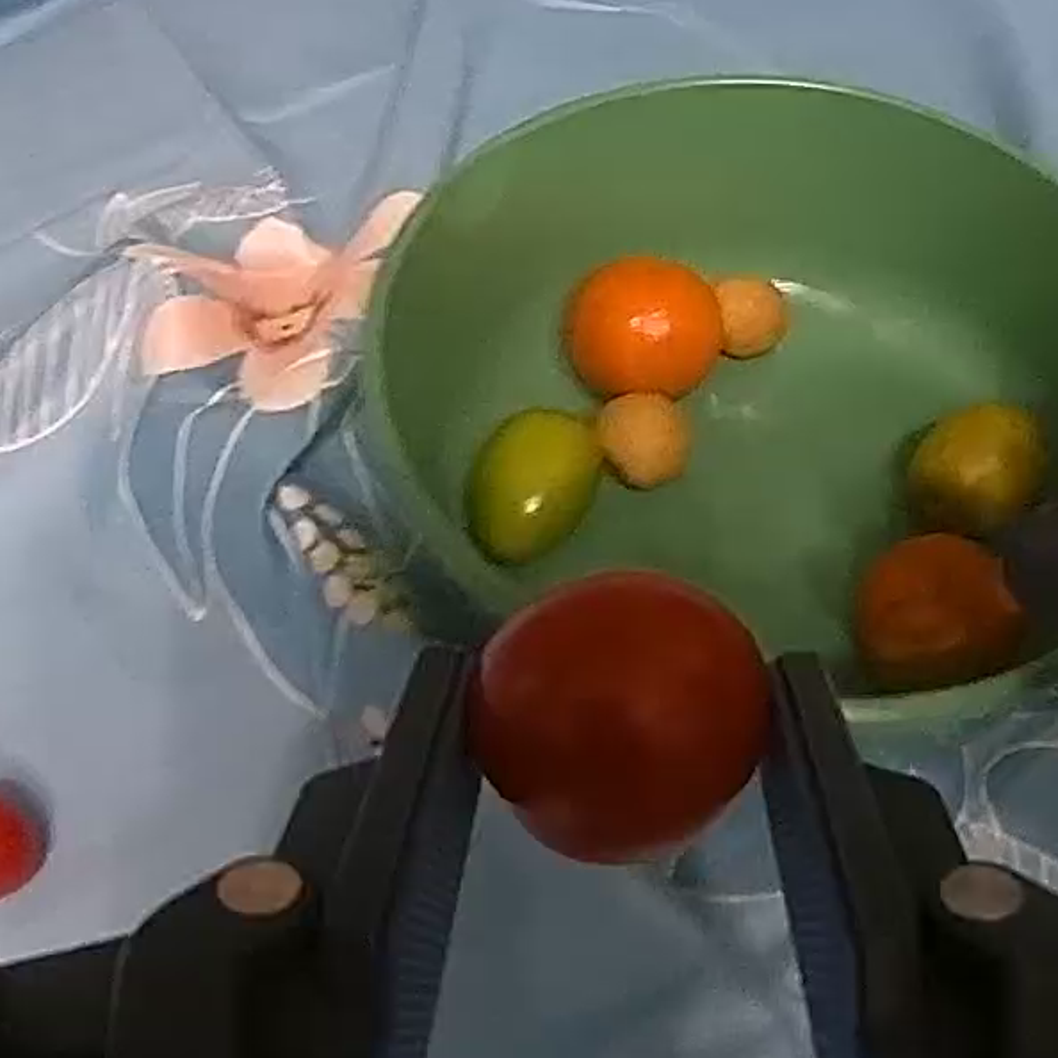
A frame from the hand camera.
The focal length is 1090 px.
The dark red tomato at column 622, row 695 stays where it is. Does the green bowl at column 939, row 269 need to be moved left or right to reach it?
left
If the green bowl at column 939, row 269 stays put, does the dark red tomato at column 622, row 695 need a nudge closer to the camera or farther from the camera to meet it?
farther
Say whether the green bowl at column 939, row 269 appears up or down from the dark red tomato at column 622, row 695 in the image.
up
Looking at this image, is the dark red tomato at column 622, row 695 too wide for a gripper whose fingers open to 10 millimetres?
yes
